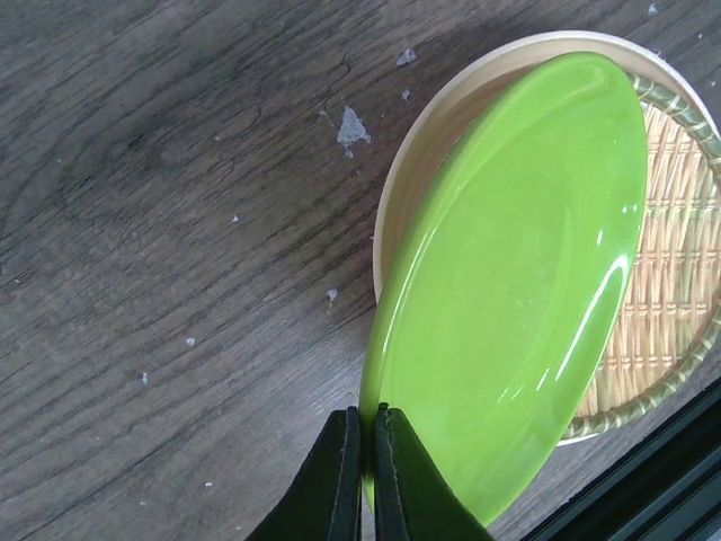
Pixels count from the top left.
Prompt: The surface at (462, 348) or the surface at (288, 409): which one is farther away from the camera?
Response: The surface at (288, 409).

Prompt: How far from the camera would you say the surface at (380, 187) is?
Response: 212 mm.

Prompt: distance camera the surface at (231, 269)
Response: 202 mm.

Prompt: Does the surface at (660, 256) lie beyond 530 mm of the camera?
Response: No.

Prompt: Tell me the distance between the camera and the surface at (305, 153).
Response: 201 mm.

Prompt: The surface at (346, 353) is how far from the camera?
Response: 221 mm.

